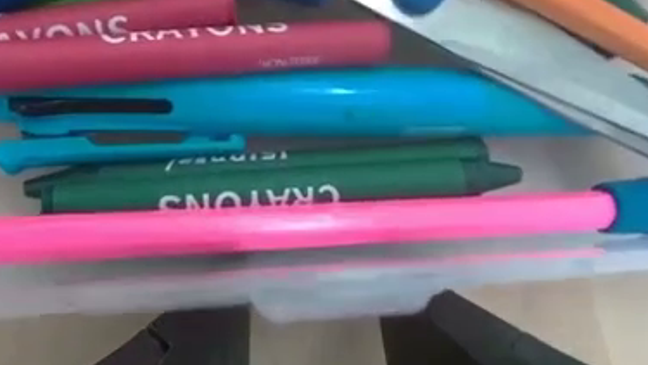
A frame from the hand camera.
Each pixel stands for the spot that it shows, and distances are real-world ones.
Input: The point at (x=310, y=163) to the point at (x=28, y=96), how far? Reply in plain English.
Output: Approximately 5.0 centimetres.
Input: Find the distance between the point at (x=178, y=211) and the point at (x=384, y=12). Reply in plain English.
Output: approx 4.9 centimetres
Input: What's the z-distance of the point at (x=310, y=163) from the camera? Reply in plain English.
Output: It's roughly 10.0 centimetres from the lens.
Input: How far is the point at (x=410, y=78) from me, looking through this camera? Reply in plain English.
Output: I'd estimate 10.3 centimetres.
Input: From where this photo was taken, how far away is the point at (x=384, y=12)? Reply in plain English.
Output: Roughly 9.9 centimetres.
